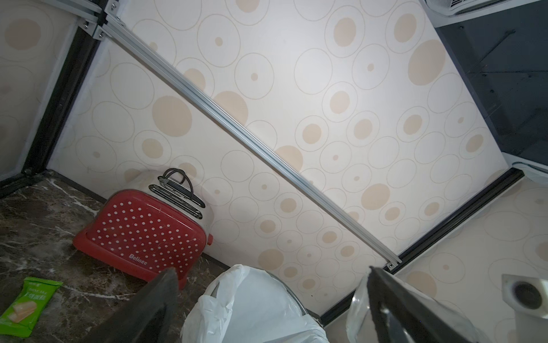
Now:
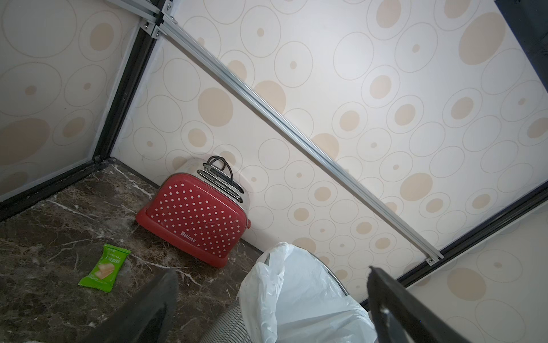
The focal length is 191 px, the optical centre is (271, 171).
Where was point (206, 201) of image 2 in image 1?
[158, 220]
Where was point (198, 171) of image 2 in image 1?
[150, 187]
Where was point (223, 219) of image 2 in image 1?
[179, 239]
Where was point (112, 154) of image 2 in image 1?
[49, 166]
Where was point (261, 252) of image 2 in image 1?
[225, 268]
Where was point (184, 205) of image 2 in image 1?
[132, 225]
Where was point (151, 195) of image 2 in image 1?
[96, 213]
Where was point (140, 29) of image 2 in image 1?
[79, 28]
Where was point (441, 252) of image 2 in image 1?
[399, 257]
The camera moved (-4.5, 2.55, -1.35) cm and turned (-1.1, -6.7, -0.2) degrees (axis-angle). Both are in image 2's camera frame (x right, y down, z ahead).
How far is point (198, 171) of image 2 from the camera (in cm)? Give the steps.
Same point in image 1: (150, 187)
Lens distortion: small
Without the rotation = (150, 187) rotated by (1.1, 6.7, 0.2) degrees = (179, 182)
Disparity in x = 179 − 198 = -19 px
Pixels from centre = 179 − 271 = -92 px
Depth = (focal length × move right − pixels from centre × move ahead) ÷ disparity = (191 × (-4.5) − (-92) × (-1.35)) ÷ (-19) = (-859.5 − 124.2) ÷ (-19) = -983.7 ÷ (-19) = 51.8 cm
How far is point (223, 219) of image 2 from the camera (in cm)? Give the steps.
Same point in image 1: (179, 239)
Lens distortion: small
Without the rotation = (179, 239) rotated by (1.1, 6.7, 0.2) degrees = (205, 232)
Disparity in x = 205 − 223 = -18 px
Pixels from centre = 205 − 271 = -66 px
Depth = (focal length × move right − pixels from centre × move ahead) ÷ disparity = (191 × (-4.5) − (-66) × (-1.35)) ÷ (-18) = (-859.5 − 89.1) ÷ (-18) = -948.6 ÷ (-18) = 52.7 cm
